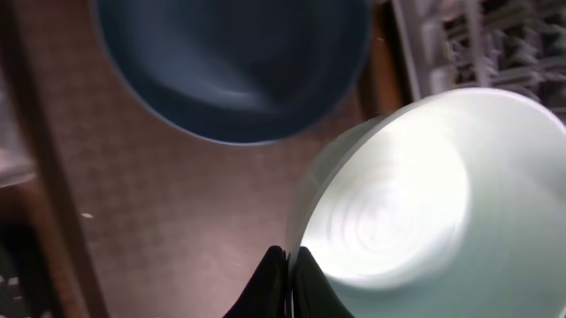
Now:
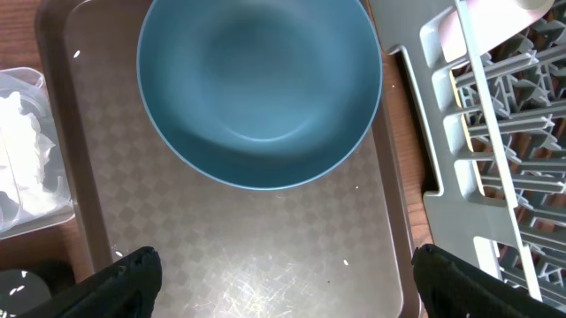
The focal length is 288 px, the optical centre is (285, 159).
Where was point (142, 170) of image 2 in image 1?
[109, 126]
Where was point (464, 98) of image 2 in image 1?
[453, 53]
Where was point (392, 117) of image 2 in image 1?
[378, 74]
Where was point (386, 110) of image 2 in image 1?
[373, 65]
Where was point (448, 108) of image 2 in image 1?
[435, 59]
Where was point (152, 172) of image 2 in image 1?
[121, 128]
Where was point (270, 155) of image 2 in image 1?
[250, 110]
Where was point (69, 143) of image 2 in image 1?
[20, 94]
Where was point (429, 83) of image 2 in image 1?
[418, 32]
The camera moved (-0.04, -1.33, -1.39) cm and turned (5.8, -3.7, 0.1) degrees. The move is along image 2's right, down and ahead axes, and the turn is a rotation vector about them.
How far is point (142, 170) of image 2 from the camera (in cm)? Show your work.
Same point in image 1: (109, 126)
Lens distortion: small
With the camera's turn undone = (109, 126) rotated by (-5.8, 3.7, -0.1) degrees = (135, 156)
Disparity in y = 156 - 170 = -14 px
Pixels from centre = 156 - 159 = -3 px
Depth = (focal length × move down - pixels from centre × move ahead) / disparity = (288 × (-1.33) - (-3) × (-1.39)) / (-14) = (-383.04 - 4.17) / (-14) = -387.21 / (-14) = 27.7 cm
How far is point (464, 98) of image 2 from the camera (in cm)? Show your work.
Same point in image 1: (453, 53)
Lens distortion: small
With the camera's turn undone = (453, 53) rotated by (-5.8, 3.7, -0.1) degrees = (473, 81)
Disparity in y = 81 - 98 = -17 px
Pixels from centre = 81 - 159 = -78 px
Depth = (focal length × move down - pixels from centre × move ahead) / disparity = (288 × (-1.33) - (-78) × (-1.39)) / (-17) = (-383.04 - 108.42) / (-17) = -491.46 / (-17) = 28.9 cm
